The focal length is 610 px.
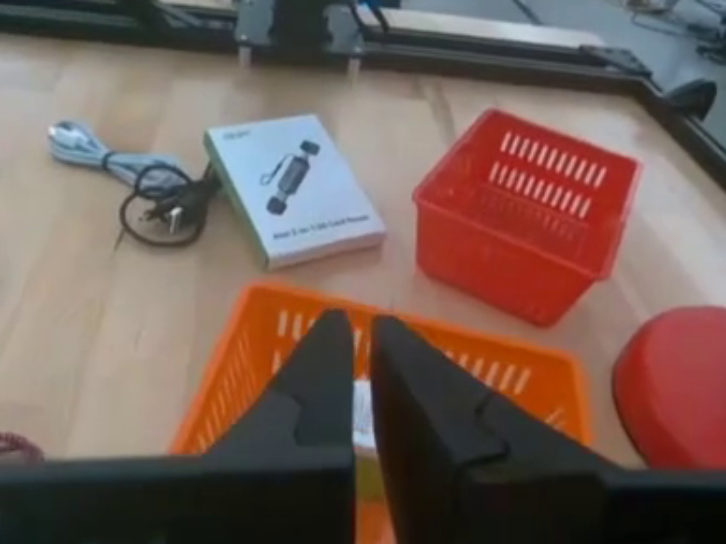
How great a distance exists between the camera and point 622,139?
1.964ft

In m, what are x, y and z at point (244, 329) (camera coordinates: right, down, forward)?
(-0.054, 0.026, 0.273)

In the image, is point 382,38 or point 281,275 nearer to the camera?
point 281,275

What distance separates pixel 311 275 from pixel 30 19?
40.9 centimetres

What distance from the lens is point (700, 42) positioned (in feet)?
12.387

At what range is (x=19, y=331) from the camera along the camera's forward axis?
30.4 centimetres

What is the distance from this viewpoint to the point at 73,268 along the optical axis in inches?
13.51

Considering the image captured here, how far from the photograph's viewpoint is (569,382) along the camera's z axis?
10.77 inches

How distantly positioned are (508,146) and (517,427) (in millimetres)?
423

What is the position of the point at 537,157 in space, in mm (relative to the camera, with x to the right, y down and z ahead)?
(130, -86, 463)

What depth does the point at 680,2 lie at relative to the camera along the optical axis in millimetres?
3927

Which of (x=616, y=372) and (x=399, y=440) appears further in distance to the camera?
(x=616, y=372)

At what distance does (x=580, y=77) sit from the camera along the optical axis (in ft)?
2.183

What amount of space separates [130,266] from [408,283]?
0.558 feet

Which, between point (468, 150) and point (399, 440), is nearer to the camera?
point (399, 440)

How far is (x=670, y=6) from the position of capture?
3.833 m

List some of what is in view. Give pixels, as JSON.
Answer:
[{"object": "black cable", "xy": [145, 197]}]

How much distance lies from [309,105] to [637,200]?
288mm
